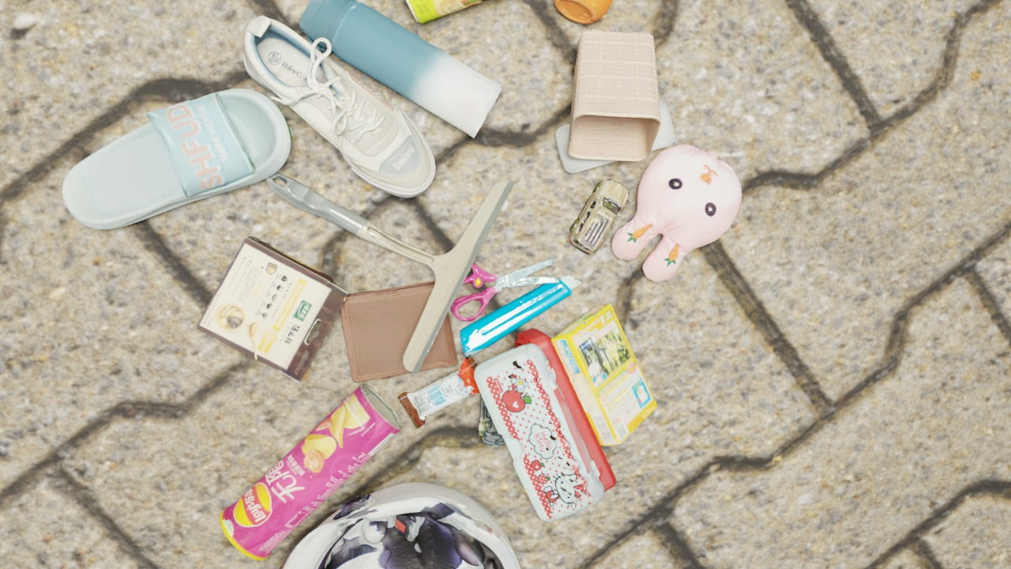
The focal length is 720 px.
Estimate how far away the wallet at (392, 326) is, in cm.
82.2
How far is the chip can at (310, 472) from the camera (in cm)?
80.5
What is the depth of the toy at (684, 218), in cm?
83.6
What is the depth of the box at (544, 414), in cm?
81.4
